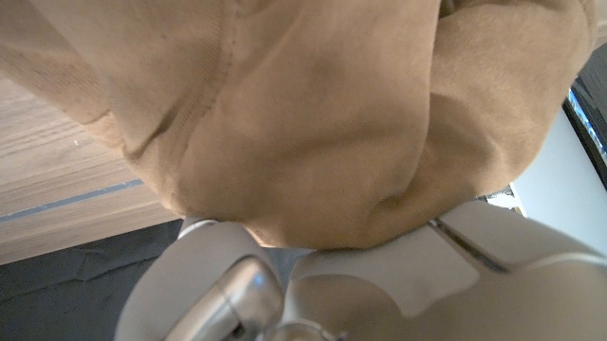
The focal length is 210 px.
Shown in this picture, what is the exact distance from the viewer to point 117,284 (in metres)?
0.627

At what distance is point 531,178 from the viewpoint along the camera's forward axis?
1.198m

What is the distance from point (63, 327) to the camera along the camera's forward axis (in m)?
0.634

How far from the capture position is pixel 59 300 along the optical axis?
639mm

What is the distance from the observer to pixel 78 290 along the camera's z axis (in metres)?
0.638
